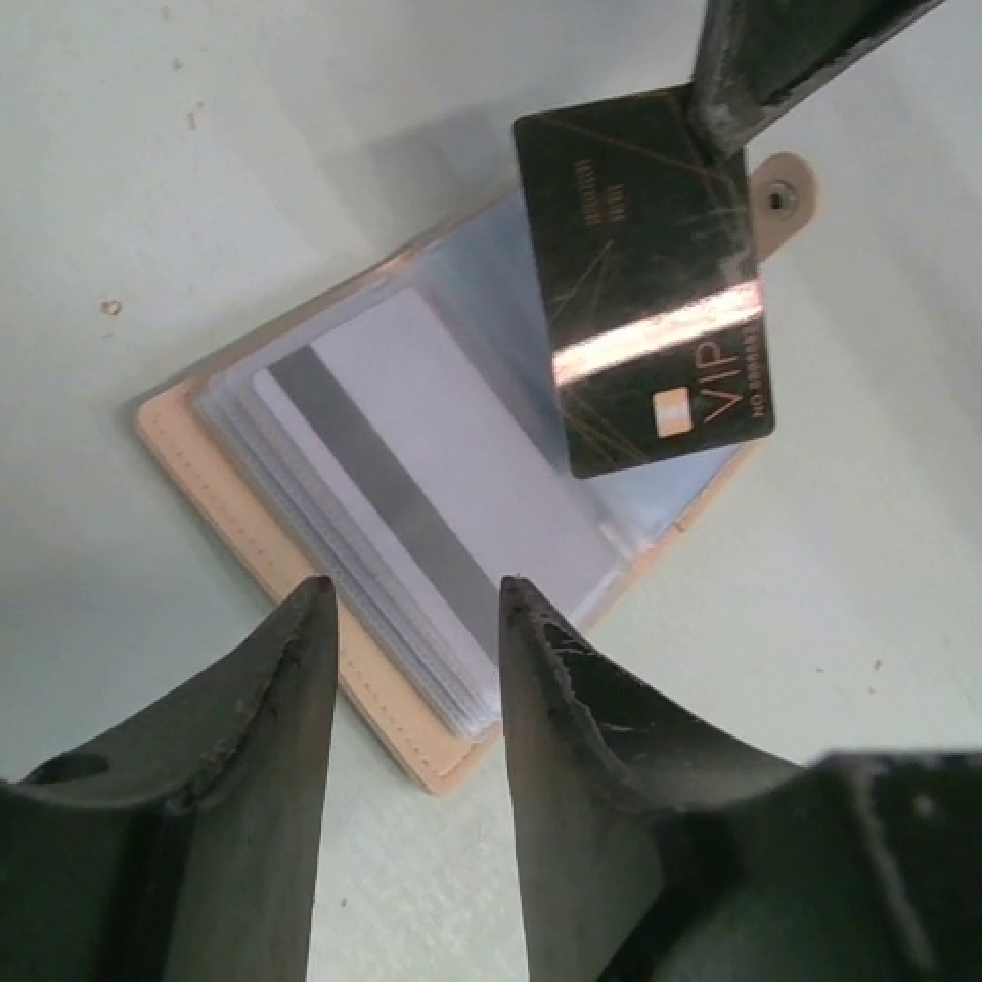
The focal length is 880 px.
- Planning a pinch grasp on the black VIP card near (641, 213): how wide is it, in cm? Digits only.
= 5.1
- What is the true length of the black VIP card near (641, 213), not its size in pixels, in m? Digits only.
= 0.083
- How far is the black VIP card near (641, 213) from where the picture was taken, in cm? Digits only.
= 20.2
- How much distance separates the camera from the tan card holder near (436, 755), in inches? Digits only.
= 7.5
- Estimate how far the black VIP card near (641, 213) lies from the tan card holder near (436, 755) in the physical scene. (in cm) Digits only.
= 13.0
